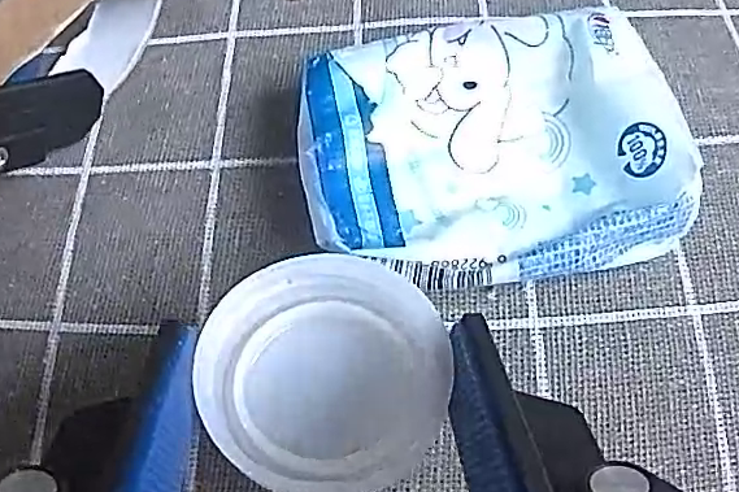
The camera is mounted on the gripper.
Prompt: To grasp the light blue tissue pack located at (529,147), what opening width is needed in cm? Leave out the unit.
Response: 7.6

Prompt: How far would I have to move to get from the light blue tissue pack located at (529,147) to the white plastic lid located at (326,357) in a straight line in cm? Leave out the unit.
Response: 6.1

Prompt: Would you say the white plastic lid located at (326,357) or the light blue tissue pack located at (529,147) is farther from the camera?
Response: light blue tissue pack

